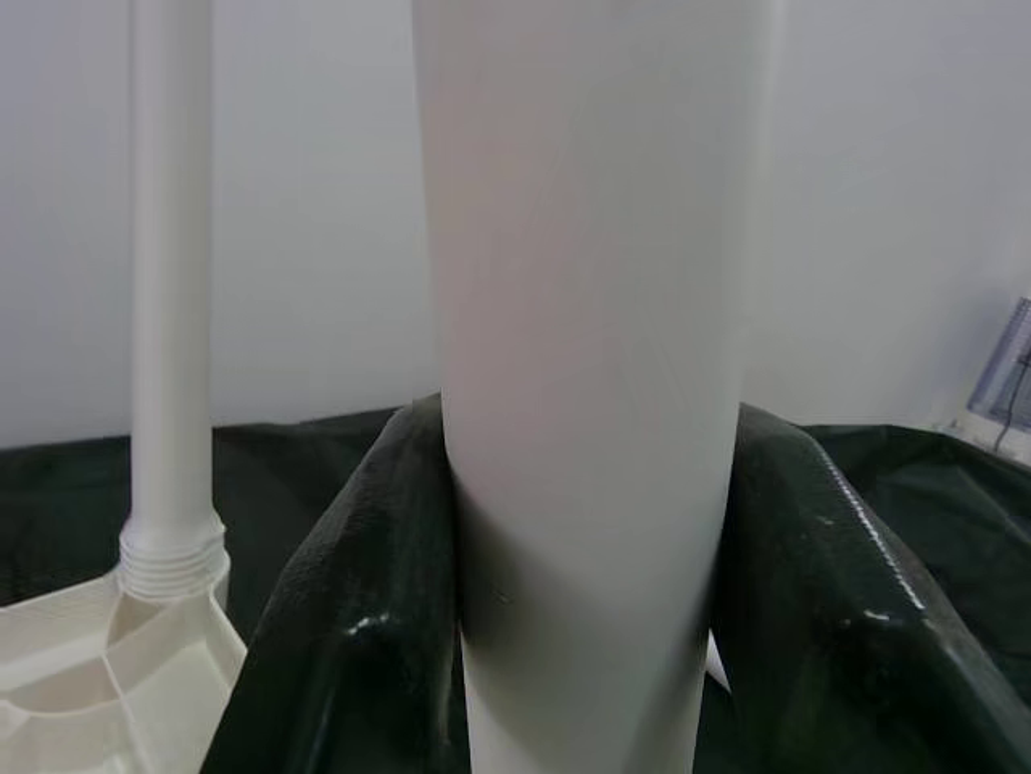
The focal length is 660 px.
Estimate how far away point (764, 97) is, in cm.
6.0
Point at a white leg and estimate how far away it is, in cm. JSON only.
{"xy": [588, 124], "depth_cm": 5.6}
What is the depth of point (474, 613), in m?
0.077
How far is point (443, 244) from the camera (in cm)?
6.5
